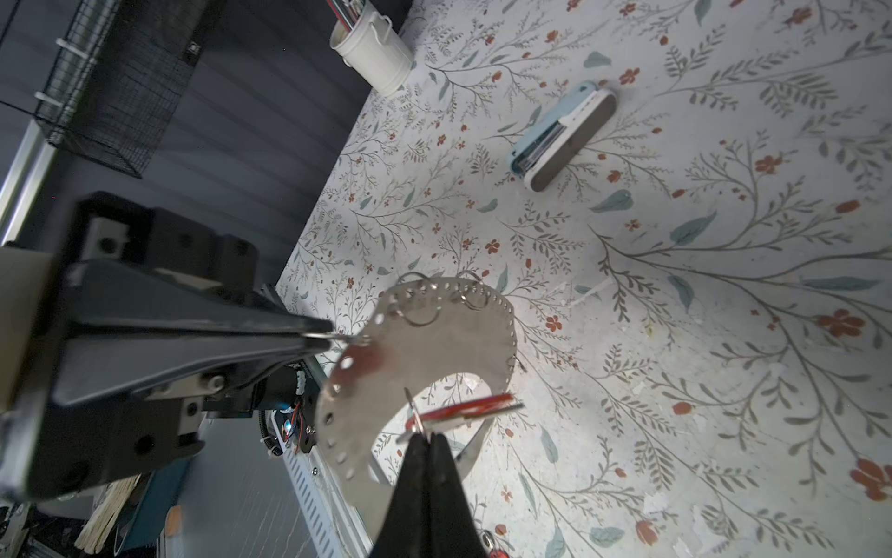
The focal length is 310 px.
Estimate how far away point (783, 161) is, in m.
0.216
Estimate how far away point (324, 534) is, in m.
0.385
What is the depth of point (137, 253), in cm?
13.3
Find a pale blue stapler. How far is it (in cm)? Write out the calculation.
Pixel: (563, 136)
Opposite edges: (542, 113), (581, 150)
Apparent size = √((581 - 542)² + (150 - 113)²) = 54 px
True size ≈ 5.3 cm
Distance from the camera = focal length · true size / apparent size = 310 · 5.3 / 54 = 30.4 cm
